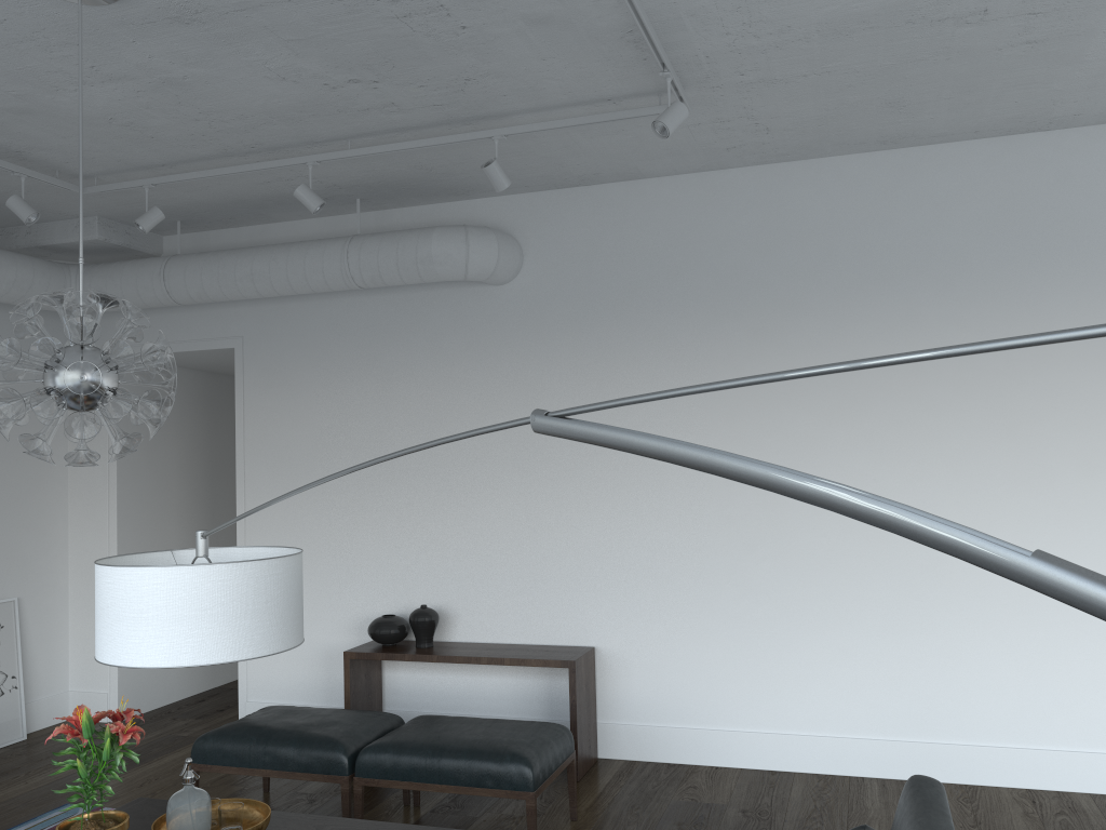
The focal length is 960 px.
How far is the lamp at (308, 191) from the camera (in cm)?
468.2
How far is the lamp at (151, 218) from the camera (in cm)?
498.7
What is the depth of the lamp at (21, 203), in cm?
473.7
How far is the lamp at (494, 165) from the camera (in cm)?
437.7
